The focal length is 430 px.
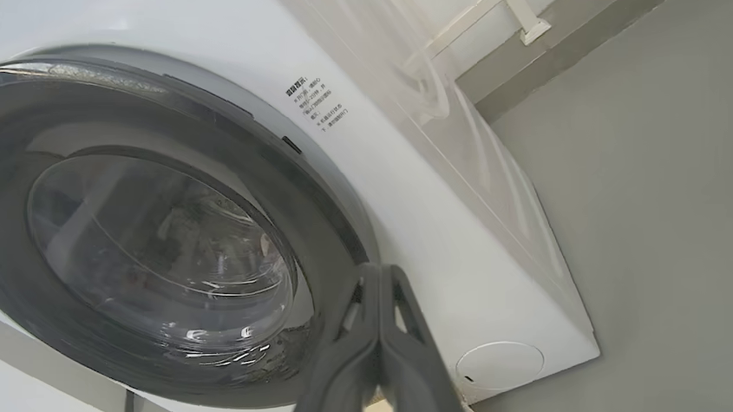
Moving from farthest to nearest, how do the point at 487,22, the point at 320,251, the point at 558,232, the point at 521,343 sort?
1. the point at 487,22
2. the point at 558,232
3. the point at 521,343
4. the point at 320,251

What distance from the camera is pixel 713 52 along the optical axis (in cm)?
71.4

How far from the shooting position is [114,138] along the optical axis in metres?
0.346

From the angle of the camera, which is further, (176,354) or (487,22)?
(487,22)

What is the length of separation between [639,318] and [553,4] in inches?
35.96

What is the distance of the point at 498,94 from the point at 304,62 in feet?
2.790

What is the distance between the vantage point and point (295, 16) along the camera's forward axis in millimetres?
309

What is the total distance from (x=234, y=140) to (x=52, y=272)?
1.149ft

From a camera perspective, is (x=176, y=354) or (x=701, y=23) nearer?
(x=176, y=354)

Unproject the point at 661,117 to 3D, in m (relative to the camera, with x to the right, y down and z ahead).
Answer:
(0.501, -0.150, 0.705)

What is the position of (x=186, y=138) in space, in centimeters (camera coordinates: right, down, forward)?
(-13.8, -5.2, 32.3)

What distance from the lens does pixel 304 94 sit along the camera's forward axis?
0.339m

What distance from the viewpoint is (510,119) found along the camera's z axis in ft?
3.463

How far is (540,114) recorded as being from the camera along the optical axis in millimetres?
976

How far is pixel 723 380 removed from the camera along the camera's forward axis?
1.334ft

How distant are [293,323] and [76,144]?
26.9 cm

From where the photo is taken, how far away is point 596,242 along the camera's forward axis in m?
0.633

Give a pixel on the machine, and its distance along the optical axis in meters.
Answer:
[418,181], 0.375 meters
